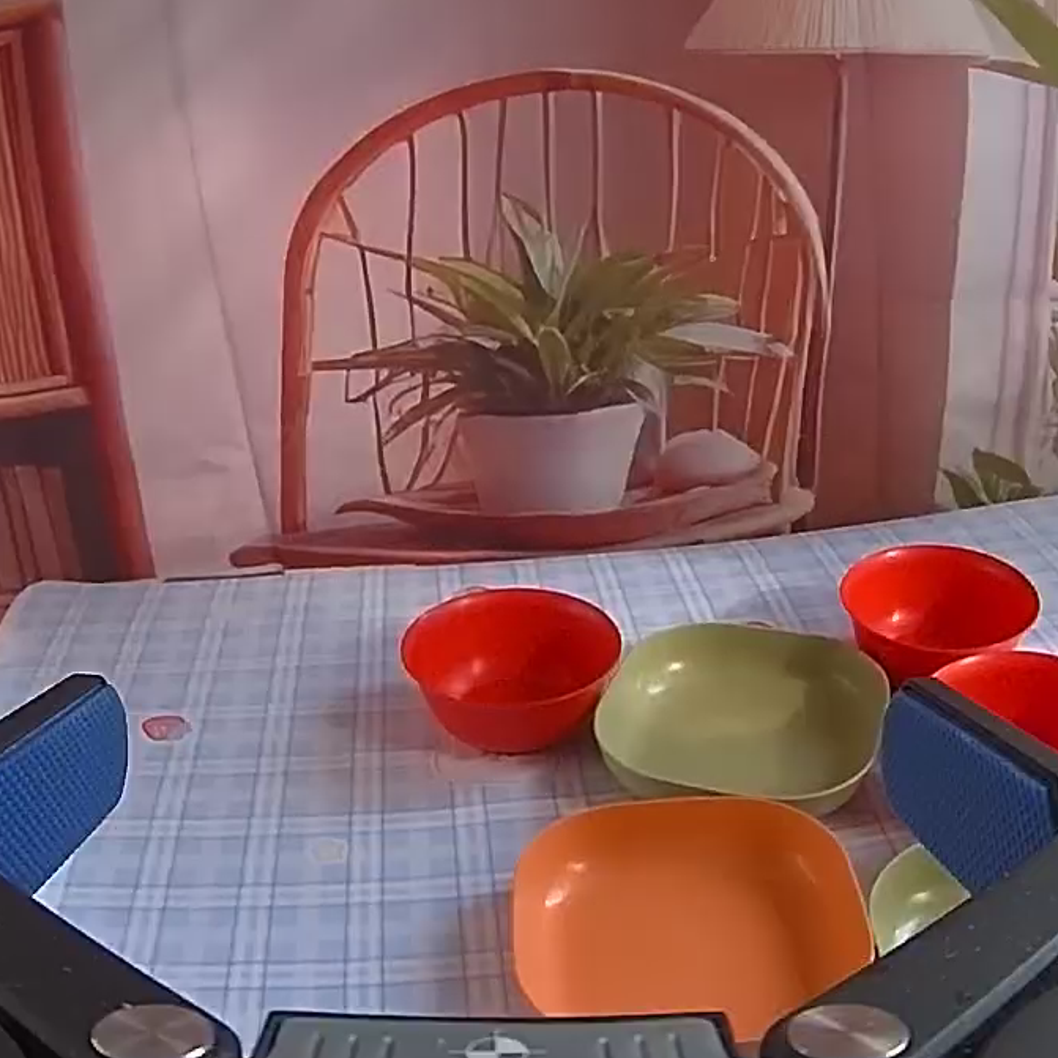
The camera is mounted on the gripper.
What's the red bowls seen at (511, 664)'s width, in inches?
4.4 in
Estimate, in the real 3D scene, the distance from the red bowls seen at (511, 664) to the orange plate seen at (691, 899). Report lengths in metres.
0.199 m
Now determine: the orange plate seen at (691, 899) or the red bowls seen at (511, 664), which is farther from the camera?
the red bowls
